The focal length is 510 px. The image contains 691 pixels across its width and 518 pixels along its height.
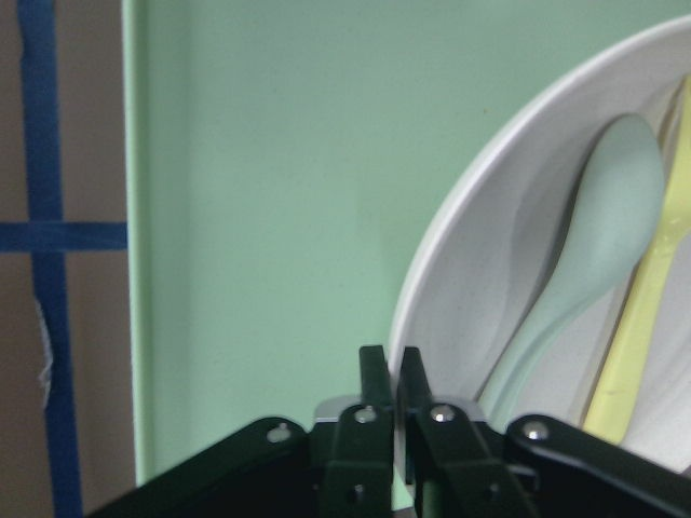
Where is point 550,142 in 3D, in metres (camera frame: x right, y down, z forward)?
(0.057, -0.033, 0.147)

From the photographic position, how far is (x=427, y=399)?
0.122 meters

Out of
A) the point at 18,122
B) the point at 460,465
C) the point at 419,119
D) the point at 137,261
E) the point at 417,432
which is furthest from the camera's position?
the point at 419,119

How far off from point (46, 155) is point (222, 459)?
119 millimetres

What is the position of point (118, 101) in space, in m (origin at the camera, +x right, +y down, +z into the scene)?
(-0.076, -0.050, 0.163)

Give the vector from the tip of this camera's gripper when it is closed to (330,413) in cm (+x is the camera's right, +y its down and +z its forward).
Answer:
(-1.7, -0.3, -4.4)

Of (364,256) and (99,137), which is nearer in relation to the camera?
(99,137)

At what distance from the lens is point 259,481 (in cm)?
9.9

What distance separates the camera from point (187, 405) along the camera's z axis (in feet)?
0.649

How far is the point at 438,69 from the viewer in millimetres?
199

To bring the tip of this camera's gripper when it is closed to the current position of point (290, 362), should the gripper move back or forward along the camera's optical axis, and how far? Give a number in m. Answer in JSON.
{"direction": "forward", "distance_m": 0.050}

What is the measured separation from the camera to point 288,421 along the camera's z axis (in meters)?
0.113

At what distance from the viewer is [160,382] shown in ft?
0.629

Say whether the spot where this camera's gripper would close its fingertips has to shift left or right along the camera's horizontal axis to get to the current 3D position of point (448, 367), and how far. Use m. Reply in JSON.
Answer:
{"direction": "right", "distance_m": 0.020}

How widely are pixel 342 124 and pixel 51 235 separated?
10.8 centimetres

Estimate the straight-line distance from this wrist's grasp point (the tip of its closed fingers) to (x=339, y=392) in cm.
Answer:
6.9

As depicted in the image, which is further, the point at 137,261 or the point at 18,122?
the point at 137,261

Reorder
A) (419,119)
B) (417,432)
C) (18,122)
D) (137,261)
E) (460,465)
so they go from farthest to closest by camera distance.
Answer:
(419,119), (137,261), (18,122), (417,432), (460,465)

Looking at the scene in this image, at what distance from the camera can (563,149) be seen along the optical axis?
0.151 metres

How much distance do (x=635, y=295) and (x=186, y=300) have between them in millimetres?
165

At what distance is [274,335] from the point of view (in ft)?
0.668

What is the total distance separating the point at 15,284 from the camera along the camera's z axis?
166 mm

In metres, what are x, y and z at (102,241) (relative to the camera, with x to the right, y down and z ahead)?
(-0.086, -0.005, 0.172)

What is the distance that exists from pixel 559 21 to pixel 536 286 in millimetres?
114

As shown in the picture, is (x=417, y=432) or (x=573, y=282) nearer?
(x=417, y=432)
